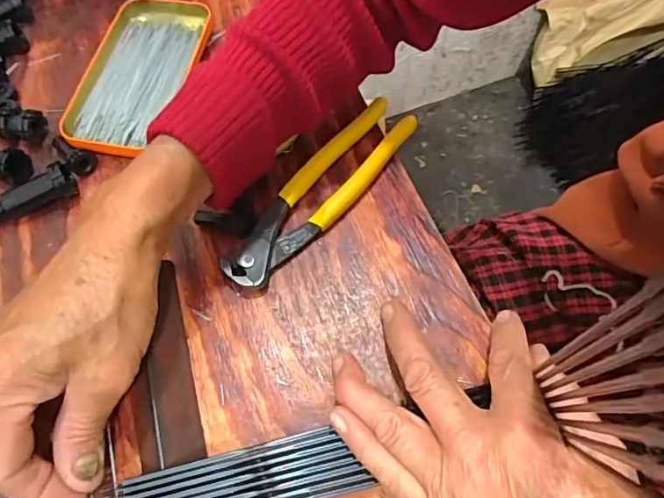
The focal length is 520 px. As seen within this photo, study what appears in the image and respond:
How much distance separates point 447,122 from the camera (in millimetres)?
1320

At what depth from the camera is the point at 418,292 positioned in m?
0.31

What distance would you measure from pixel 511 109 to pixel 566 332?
3.266 feet

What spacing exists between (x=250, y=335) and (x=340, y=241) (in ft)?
0.27

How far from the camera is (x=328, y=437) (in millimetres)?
263

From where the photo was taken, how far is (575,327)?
0.45 m

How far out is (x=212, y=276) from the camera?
31.8 centimetres

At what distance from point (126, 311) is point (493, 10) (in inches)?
9.70

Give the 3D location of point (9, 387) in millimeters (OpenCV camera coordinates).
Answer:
(-133, 57, 207)

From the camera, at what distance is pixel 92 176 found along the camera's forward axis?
354 millimetres

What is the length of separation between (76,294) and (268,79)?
140 mm

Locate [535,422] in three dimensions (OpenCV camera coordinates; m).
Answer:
(0.088, 0.075, 0.230)

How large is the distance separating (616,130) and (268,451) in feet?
3.90

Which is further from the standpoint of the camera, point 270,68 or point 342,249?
point 342,249

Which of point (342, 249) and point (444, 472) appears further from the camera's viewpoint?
point (342, 249)

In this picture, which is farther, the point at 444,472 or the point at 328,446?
the point at 328,446

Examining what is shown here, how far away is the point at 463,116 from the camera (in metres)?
1.33

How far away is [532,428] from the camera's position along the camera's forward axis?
227 mm

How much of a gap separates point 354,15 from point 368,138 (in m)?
0.10

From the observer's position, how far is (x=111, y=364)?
225mm

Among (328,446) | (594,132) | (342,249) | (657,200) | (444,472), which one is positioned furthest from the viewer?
(594,132)

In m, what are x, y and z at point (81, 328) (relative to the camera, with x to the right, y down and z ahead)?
(-0.107, 0.034, 0.216)

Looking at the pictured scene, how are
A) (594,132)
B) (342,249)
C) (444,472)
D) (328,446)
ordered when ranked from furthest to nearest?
(594,132) > (342,249) > (328,446) > (444,472)
